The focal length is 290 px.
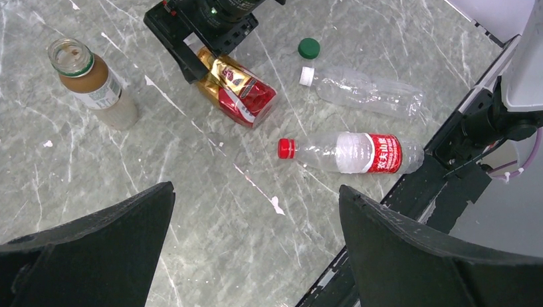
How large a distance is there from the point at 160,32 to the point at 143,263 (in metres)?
0.32

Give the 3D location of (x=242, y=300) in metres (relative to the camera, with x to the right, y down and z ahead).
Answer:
(-0.042, 0.211, 0.409)

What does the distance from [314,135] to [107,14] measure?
42.4 centimetres

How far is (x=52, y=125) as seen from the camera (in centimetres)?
43.4

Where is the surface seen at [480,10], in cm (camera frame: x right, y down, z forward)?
(48.0, -32.8, 66.3)

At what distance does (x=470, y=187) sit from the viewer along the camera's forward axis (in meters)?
0.51

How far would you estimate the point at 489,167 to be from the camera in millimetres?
535

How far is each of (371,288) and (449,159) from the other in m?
0.50

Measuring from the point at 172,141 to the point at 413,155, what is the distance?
1.258ft

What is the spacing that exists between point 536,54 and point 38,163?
0.66m

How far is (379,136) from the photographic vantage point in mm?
457

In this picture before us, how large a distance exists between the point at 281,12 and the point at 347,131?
0.27 meters

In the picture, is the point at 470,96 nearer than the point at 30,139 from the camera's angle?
No

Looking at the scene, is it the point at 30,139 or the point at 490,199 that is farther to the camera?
the point at 490,199

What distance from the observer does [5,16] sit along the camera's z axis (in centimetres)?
47.1

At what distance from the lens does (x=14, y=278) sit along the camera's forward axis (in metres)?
0.06

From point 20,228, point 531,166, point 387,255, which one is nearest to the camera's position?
point 387,255

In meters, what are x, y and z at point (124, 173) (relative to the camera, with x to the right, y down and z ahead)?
(-0.224, 0.030, 0.431)

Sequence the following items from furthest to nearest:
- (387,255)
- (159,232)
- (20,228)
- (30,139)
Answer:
(30,139) > (20,228) > (159,232) > (387,255)

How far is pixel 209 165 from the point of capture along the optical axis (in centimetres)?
45.6

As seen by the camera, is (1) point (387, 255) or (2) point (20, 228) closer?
(1) point (387, 255)

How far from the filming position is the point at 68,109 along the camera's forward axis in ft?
1.46

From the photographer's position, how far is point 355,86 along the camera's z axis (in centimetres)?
47.6
